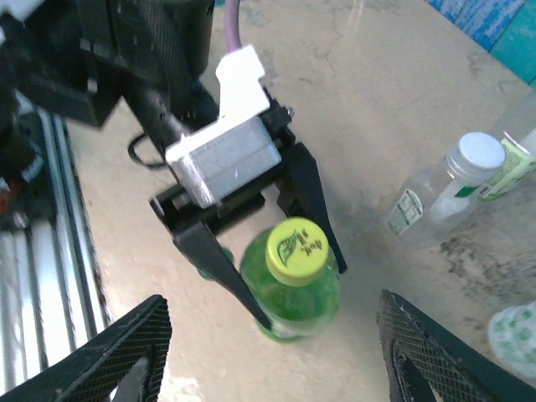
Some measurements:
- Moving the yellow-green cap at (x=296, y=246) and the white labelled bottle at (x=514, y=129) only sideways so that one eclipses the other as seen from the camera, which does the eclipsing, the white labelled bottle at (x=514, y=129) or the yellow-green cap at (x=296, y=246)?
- the yellow-green cap
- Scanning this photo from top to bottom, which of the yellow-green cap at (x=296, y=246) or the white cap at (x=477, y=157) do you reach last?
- the yellow-green cap
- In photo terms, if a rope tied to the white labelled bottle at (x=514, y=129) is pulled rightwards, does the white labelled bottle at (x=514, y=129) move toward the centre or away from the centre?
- away from the centre
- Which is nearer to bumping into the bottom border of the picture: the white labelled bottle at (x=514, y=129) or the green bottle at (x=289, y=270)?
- the green bottle
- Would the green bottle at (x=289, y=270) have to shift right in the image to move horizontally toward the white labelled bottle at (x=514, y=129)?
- yes
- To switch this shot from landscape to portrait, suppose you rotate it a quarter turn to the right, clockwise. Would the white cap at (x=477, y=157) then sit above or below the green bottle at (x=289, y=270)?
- below
